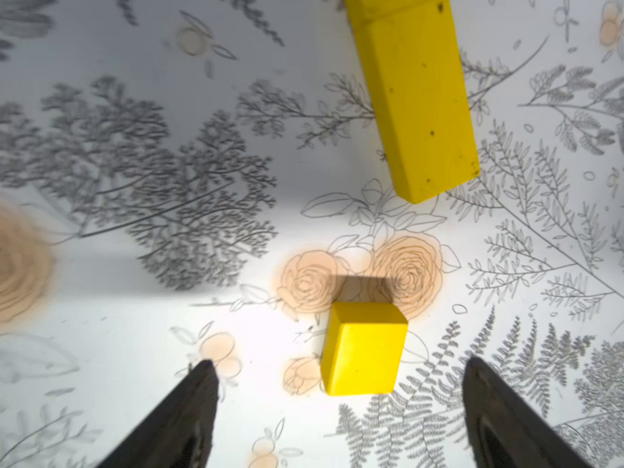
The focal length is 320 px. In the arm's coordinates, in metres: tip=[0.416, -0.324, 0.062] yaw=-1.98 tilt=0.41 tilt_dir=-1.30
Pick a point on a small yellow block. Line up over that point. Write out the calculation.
Small yellow block: at (367, 327)
Where the gripper would land: (307, 308)
Error right in the image: about 0.020 m
Error up in the image: about -0.004 m
Image right, in the arm's axes = (cos(yaw), sin(yaw)) = (cos(-1.98), sin(-1.98)) = (-0.398, -0.917)
Image up, in the arm's axes = (-sin(yaw), cos(yaw)) = (0.917, -0.398)
Move = error right * image right + error up * image up = 0.020 * (-0.398, -0.917) + (-0.004) * (0.917, -0.398) = (-0.012, -0.017) m
Goal = tip + move = (0.416, -0.324) + (-0.012, -0.017) = (0.404, -0.341) m
Distance to move = sqrt((-0.012)^2 + (-0.017)^2) = 0.021 m
Lined up already (within 0.02 m)? 0.021 >= 0.02, so no
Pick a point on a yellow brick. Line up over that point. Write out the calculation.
Yellow brick: at (407, 47)
Where the gripper would land: (307, 308)
Error right in the image: about 0.030 m
Error up in the image: about 0.091 m
Image right, in the arm's axes = (cos(yaw), sin(yaw)) = (cos(-1.98), sin(-1.98)) = (-0.398, -0.917)
Image up, in the arm's axes = (-sin(yaw), cos(yaw)) = (0.917, -0.398)
Move = error right * image right + error up * image up = 0.030 * (-0.398, -0.917) + 0.091 * (0.917, -0.398) = (0.072, -0.064) m
Goal = tip + move = (0.416, -0.324) + (0.072, -0.064) = (0.488, -0.388) m
Distance to move = sqrt(0.072^2 + (-0.064)^2) = 0.096 m
Lined up already (within 0.02 m)? 0.096 >= 0.02, so no
